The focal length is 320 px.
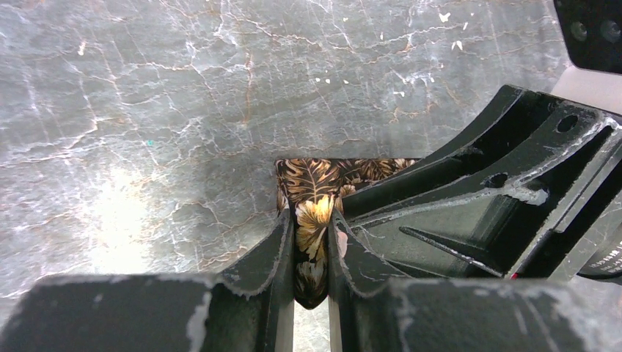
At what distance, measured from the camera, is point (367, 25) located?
0.725ft

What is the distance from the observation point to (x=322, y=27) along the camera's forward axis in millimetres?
208

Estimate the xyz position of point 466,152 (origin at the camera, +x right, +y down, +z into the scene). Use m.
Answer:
(0.077, -0.012, 0.161)

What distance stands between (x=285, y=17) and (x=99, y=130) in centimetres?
12.5

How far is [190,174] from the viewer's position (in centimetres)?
17.9

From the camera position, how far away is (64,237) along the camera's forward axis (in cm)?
15.7

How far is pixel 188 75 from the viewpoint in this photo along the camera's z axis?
177 mm

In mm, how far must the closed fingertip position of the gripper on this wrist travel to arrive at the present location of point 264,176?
58

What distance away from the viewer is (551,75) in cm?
30.1

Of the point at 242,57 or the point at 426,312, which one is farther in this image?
the point at 242,57

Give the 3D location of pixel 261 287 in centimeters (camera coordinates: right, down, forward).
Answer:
(-1.1, 2.2, 6.3)

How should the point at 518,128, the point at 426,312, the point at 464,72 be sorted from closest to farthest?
the point at 426,312 < the point at 518,128 < the point at 464,72

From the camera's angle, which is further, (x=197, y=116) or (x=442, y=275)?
(x=197, y=116)

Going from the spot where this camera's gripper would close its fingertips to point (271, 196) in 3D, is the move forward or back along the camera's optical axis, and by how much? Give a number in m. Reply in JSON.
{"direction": "forward", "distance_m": 0.048}

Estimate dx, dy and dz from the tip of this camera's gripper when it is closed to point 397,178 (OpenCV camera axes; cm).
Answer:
(4.6, -1.8, 2.2)

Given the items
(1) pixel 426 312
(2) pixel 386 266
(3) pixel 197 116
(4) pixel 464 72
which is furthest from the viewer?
(4) pixel 464 72

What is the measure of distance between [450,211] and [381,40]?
14.2 cm

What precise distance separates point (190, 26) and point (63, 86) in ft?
0.232

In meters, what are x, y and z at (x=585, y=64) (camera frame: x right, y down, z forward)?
(0.127, -0.053, 0.148)

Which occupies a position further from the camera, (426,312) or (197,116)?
(197,116)

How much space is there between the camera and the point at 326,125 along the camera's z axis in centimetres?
21.1

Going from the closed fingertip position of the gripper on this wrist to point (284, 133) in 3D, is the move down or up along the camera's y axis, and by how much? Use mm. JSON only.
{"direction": "up", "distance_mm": 46}

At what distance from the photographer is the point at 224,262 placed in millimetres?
188

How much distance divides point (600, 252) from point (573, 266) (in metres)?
0.016

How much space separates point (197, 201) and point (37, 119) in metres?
0.084

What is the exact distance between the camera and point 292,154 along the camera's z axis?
0.202 m
